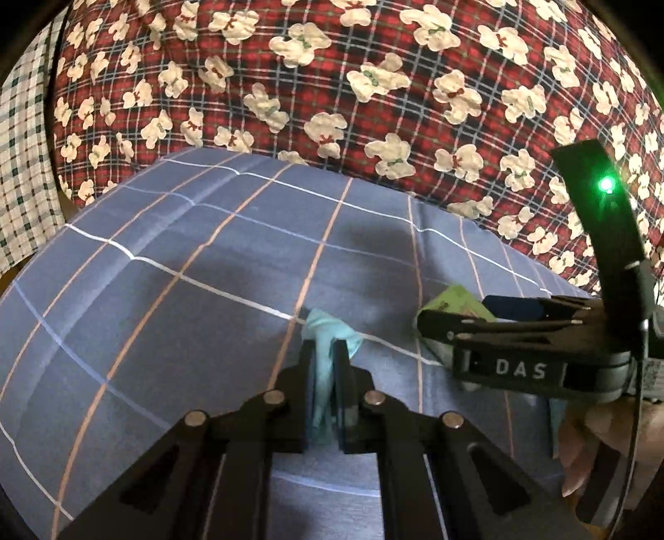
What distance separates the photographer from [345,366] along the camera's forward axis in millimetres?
98

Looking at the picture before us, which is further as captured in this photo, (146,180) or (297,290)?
(146,180)

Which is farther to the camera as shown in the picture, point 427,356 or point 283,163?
point 283,163

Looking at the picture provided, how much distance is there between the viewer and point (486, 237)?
336 mm

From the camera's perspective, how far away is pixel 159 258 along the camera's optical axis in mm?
166

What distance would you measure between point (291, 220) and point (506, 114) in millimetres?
321

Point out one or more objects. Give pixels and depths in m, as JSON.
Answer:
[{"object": "light blue cloth", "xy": [329, 332], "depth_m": 0.132}, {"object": "green pack", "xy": [455, 301], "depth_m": 0.162}, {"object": "blue checked table cover", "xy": [187, 266], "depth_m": 0.169}]

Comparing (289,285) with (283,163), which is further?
(283,163)

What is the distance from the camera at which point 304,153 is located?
1.123ft

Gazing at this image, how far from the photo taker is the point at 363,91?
0.247 meters

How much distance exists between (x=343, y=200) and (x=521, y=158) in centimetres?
28.0

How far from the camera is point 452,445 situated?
0.172ft

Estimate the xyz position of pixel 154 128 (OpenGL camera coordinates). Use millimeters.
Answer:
(-326, 298, -335)

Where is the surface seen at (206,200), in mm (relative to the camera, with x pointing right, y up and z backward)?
(-125, 88, -236)

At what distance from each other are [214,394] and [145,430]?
46mm

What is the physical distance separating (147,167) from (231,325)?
31.0 centimetres

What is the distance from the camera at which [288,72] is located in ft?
0.793

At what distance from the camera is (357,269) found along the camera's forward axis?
20.8 cm
